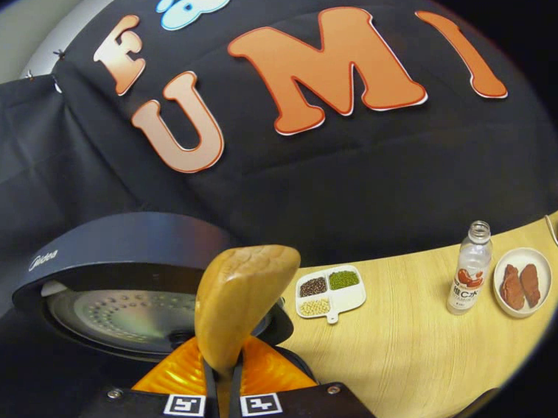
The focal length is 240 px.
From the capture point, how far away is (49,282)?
6.8cm

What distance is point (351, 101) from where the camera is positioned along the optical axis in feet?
1.470

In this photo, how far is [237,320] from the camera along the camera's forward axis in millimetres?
80

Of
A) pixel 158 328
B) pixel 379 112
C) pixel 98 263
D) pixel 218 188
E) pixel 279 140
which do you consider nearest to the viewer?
pixel 98 263

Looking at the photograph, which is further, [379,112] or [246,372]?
[379,112]

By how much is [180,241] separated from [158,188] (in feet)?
2.311

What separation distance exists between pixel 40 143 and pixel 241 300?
927 mm

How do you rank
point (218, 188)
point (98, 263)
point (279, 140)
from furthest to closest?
point (218, 188) > point (279, 140) > point (98, 263)

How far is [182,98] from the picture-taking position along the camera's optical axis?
0.529 m

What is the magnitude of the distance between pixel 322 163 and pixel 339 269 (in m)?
0.295

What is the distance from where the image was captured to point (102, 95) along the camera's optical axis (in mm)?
566

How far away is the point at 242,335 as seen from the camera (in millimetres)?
85

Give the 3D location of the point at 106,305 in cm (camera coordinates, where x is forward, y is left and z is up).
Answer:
(11.9, 11.7, -7.7)

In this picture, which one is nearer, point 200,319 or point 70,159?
point 200,319

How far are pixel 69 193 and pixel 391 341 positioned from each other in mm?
1009

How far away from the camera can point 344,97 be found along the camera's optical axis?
0.446 metres

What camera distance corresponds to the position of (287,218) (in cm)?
64.8

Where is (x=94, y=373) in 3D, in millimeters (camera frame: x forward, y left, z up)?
(522, 716, -797)

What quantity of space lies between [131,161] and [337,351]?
824mm

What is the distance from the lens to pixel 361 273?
0.552 m

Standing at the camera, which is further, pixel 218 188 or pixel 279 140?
pixel 218 188

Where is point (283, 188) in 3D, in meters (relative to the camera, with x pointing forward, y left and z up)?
(0.602, -0.013, 0.060)

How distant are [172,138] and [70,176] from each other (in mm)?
416
